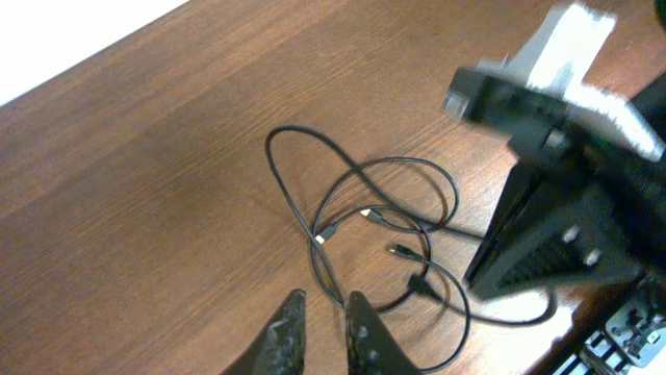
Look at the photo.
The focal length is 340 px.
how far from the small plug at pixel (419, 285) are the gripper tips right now 40 cm
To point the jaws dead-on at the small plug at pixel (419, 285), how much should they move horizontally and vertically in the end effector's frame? right 12 cm, down 25 cm
